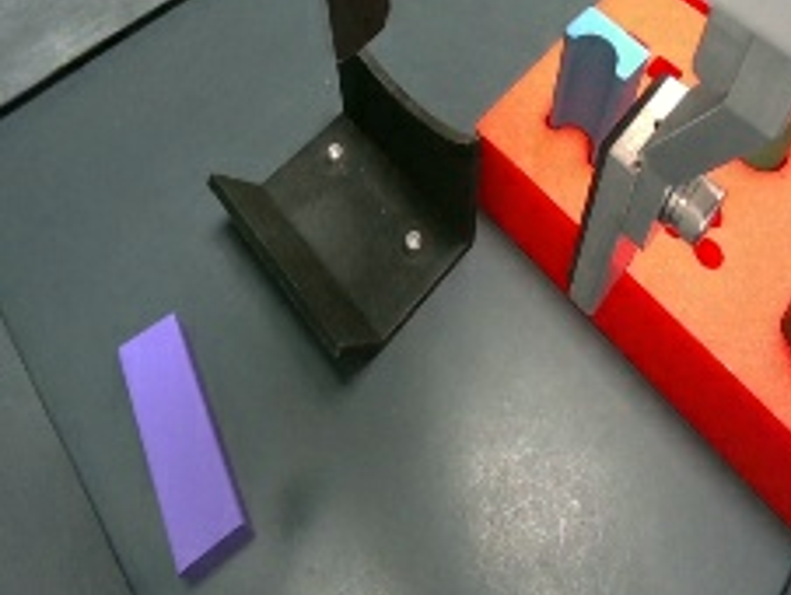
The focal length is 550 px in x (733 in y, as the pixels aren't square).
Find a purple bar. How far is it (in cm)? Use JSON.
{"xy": [183, 442], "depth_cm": 26.8}
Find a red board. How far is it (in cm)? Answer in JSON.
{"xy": [719, 320], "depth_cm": 26.7}
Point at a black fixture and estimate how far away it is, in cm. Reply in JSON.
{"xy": [351, 215], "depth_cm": 34.5}
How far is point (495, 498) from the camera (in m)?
0.278
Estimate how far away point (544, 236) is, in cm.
31.9
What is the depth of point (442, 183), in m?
0.326
